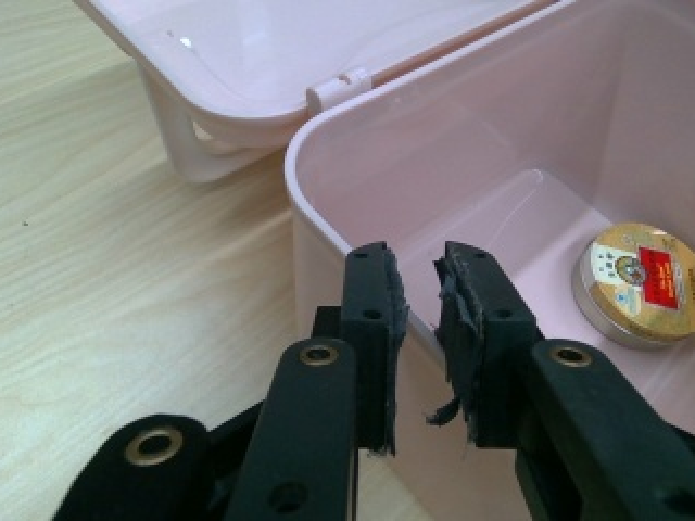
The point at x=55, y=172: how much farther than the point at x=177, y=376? From the camera, the point at x=55, y=172 is more distant than the point at x=177, y=376 by 0.053 m.
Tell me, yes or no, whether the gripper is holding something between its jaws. No, there is nothing held between the gripper's jaws.
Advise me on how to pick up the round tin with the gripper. Open the jaws wide enough, lower them over the tin and grip it gently by its sides without hitting the box walls.
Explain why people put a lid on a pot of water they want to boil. A lid keeps heat and steam in, so the water boils faster.
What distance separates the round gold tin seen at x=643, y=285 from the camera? The range from the camera to the round gold tin seen at x=643, y=285 is 0.238 m.
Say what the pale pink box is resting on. The pale pink box is resting on a light wood-grain surface.
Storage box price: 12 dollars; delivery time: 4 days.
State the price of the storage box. The storage box costs 12 dollars.
